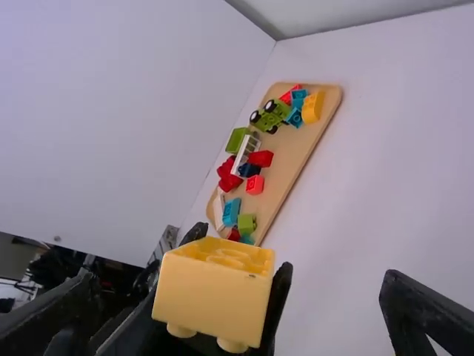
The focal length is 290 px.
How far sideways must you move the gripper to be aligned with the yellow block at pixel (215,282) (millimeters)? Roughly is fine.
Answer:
left by 7 millimeters
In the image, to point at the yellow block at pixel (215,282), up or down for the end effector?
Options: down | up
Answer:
up
